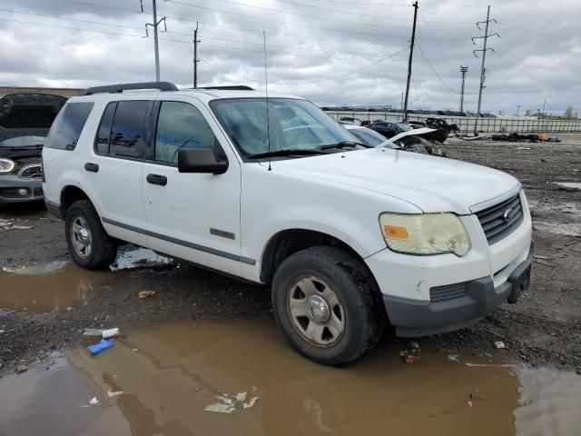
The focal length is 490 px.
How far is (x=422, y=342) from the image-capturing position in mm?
3760

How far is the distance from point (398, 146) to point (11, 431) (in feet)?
18.8

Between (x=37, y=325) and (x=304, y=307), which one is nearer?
(x=304, y=307)

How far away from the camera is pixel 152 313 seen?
438cm

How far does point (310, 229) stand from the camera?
3221 millimetres

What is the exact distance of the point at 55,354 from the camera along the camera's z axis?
368 centimetres

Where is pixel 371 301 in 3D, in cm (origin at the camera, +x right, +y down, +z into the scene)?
(51, 52, 308)

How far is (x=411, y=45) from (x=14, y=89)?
34.6m

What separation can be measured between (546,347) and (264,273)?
214 centimetres

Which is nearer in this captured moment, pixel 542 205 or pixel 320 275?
pixel 320 275

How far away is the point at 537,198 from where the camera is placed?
9992 millimetres

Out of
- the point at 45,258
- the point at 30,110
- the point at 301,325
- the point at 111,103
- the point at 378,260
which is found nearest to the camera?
the point at 378,260

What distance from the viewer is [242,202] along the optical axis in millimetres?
3600

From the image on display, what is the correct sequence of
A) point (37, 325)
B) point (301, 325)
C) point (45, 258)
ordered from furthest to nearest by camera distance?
point (45, 258), point (37, 325), point (301, 325)

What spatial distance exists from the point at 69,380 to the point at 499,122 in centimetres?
6667

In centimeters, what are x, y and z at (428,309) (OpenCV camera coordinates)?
(80, 53, 287)

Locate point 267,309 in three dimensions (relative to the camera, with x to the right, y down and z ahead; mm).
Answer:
(-208, 822, 4438)

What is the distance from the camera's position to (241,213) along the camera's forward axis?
3619mm

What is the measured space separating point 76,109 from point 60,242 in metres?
2.23

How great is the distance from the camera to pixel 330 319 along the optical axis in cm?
327

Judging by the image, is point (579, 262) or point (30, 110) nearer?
point (579, 262)

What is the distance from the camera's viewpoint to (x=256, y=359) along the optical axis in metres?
3.55

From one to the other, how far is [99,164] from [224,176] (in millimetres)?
1878
